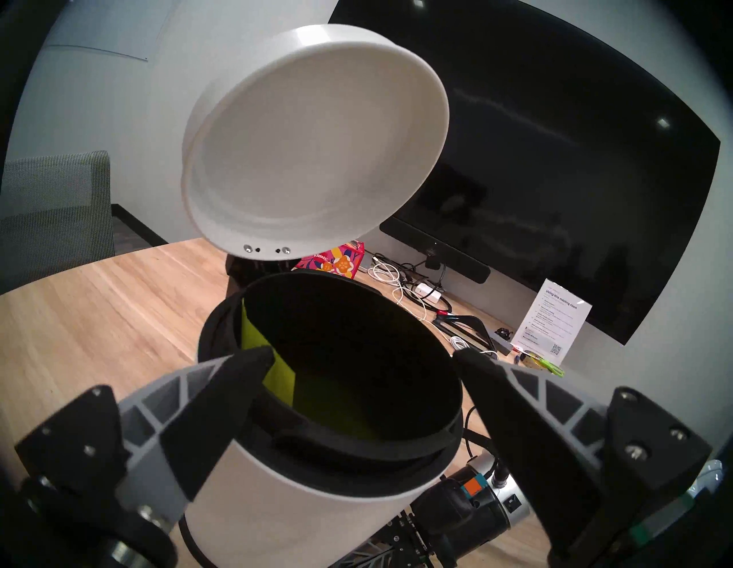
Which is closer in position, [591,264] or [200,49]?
[591,264]

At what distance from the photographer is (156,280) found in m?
0.50

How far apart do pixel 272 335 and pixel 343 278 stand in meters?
0.07

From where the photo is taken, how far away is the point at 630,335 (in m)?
0.91

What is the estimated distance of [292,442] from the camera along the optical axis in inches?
4.00

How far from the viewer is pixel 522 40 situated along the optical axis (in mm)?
791

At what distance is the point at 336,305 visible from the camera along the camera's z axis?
233 millimetres

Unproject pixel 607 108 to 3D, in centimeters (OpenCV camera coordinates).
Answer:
(83.7, -59.8, 75.7)

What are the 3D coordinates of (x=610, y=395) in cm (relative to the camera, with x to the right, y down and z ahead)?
(113.0, 52.0, 107.7)

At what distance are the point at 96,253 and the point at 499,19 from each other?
1425 mm

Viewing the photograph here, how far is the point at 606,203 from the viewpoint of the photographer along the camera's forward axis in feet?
2.77

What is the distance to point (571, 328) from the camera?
953mm

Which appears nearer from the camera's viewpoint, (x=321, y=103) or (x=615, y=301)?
(x=321, y=103)

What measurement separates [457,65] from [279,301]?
1.12 m

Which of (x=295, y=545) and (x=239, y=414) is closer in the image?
(x=239, y=414)

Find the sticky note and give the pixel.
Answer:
[283, 379]

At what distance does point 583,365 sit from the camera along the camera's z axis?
1.10 metres

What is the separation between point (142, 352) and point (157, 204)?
187.7 centimetres
